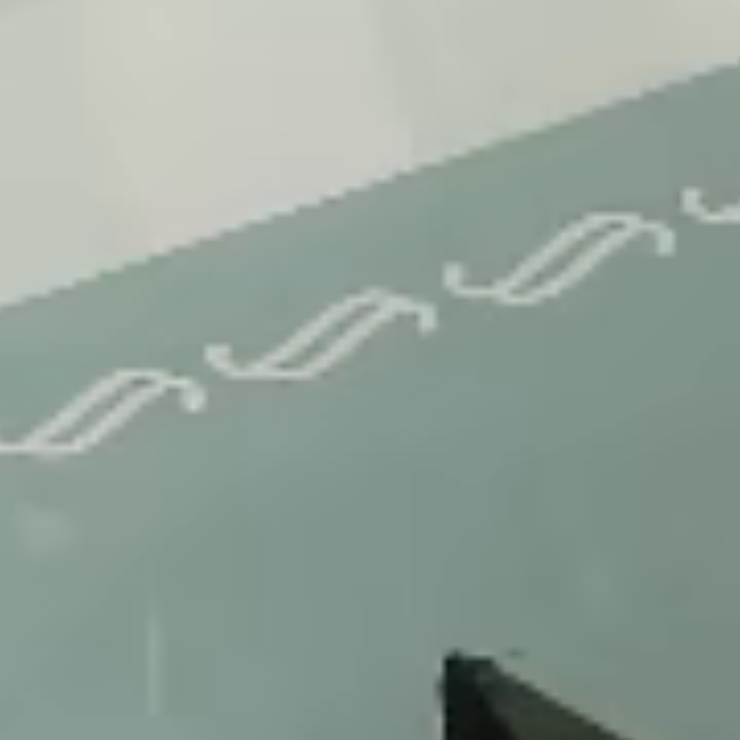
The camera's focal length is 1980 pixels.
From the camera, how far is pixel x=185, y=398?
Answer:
Approximately 28.2cm.
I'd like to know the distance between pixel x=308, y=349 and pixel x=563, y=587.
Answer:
Approximately 5.2cm.
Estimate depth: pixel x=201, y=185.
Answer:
Approximately 27.8cm.
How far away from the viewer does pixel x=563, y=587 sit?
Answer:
Approximately 29.4cm.
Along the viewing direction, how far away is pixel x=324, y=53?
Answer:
Approximately 27.8cm.
